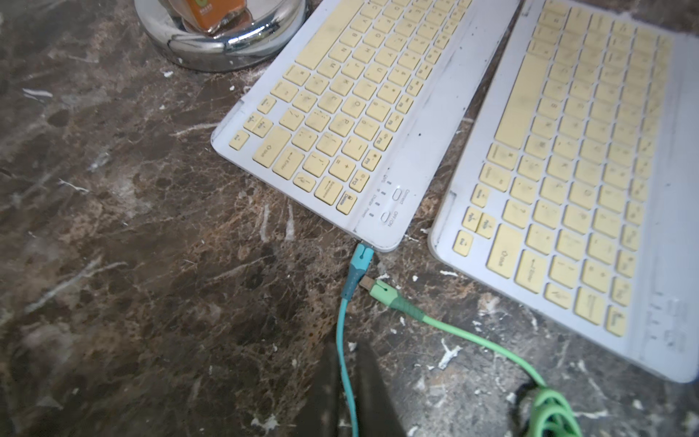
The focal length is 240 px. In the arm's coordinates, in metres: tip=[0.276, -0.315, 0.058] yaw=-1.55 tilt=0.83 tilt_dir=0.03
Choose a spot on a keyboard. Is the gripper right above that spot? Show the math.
Keyboard: at (338, 129)
Where the gripper would land: (347, 343)
Offset right in the image ≈ -0.006 m
Offset up in the image ≈ 0.130 m
Image right, in the arm's axes = (cos(yaw), sin(yaw)) = (cos(-1.55), sin(-1.55)) = (0.021, -1.000)
Image up, in the arm's axes = (-sin(yaw), cos(yaw)) = (1.000, 0.021)
Move = offset right × image right + offset up × image up = -0.006 × (0.021, -1.000) + 0.130 × (1.000, 0.021) = (0.130, 0.009) m
New position = tip + move = (0.276, -0.315) + (0.130, 0.009) = (0.406, -0.306) m
Distance to move = √(0.130² + 0.009²) = 0.130 m
Lined up (within 0.02 m)? 0.130 ≥ 0.02, so no
